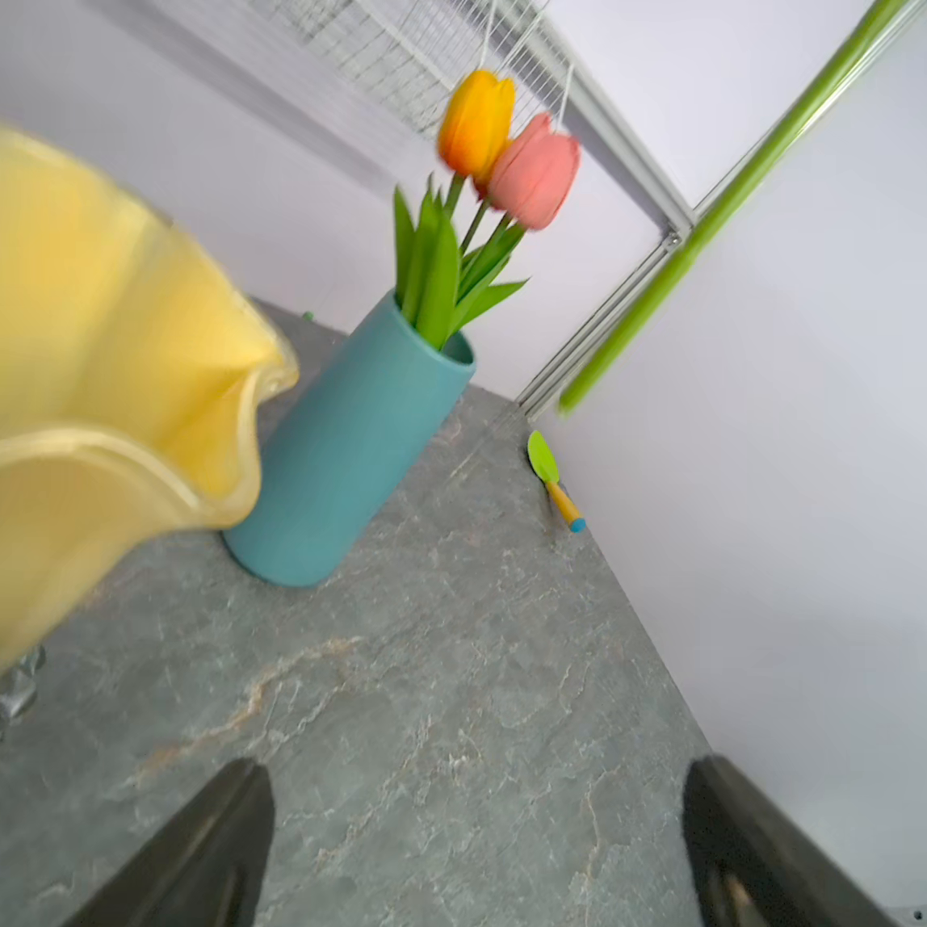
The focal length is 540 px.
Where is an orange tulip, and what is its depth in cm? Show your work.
Pixel: (476, 126)
Edges: (446, 113), (508, 135)
Span in the image = √((508 - 446)² + (135 - 113)²) = 66 px
True span ≈ 3.2 cm
Depth = focal length × true span / span in the image = 540 × 3.2 / 66 = 26.2 cm
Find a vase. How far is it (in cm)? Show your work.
Pixel: (362, 421)
Edges: (292, 406), (398, 484)
Span in the image = √((398 - 292)² + (484 - 406)²) = 132 px
True span ≈ 8.5 cm
Depth = focal length × true span / span in the image = 540 × 8.5 / 132 = 34.8 cm
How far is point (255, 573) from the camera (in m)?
0.399
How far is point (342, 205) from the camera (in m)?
0.639
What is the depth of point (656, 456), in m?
0.854
